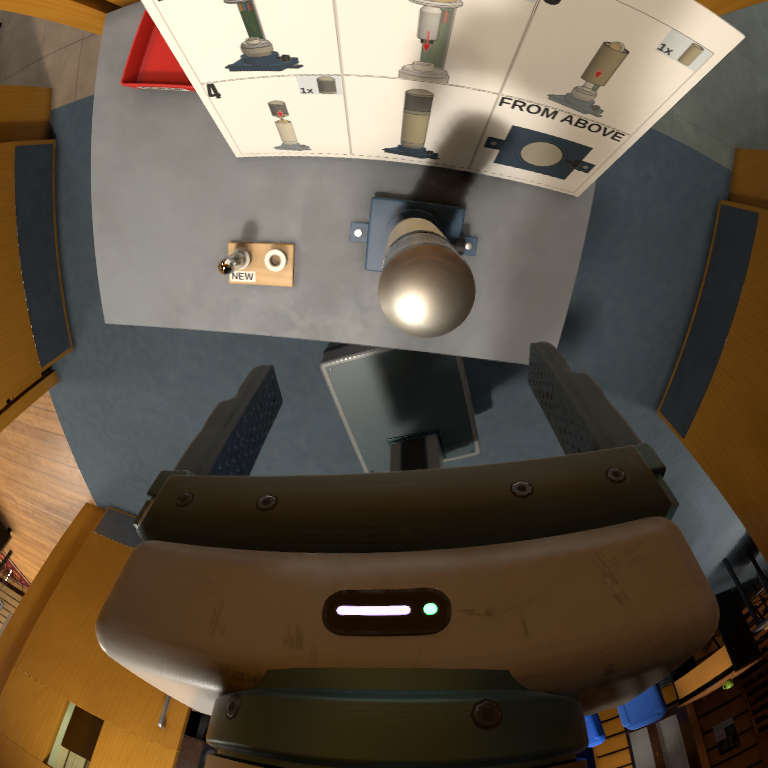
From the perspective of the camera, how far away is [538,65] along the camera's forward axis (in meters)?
0.205

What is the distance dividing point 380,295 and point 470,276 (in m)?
0.054

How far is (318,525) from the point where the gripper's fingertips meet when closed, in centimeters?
10.4

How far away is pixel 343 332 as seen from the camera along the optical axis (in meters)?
0.501

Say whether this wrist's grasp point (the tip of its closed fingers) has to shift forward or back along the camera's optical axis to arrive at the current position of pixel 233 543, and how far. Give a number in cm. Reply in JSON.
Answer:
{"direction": "back", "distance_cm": 10.0}

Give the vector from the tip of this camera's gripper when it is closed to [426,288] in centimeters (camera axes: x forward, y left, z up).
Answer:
(4.6, -1.6, 4.9)

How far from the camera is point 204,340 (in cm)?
141.6

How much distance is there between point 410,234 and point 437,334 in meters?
0.082

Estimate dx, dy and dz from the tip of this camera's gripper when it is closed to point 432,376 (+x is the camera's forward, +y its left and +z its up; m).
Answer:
(1.007, -0.141, 0.018)

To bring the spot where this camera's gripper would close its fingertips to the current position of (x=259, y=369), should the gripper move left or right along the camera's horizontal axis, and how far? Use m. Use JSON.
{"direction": "left", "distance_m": 0.061}

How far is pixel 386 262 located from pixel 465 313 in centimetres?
5.6

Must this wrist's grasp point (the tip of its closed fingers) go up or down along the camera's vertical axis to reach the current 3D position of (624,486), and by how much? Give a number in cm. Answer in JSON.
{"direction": "down", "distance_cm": 2.5}

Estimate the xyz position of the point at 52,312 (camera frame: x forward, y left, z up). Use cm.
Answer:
(124.9, 149.5, 32.2)

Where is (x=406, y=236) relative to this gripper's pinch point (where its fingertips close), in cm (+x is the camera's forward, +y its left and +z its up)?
(8.9, -0.8, 9.8)

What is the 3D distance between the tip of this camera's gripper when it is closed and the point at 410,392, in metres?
1.041

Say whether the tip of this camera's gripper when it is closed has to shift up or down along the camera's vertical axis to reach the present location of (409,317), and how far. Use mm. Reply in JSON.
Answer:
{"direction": "up", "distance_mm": 34}

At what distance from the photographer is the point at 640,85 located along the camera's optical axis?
18.8 centimetres

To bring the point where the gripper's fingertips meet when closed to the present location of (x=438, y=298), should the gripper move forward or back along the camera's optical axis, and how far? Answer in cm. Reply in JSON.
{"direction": "forward", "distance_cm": 4.9}

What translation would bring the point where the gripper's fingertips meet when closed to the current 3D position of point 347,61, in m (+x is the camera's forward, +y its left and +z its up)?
(0.068, 0.037, 0.256)

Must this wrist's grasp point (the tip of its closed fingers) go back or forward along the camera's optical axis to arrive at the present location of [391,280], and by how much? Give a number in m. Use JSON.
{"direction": "forward", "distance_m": 0.048}
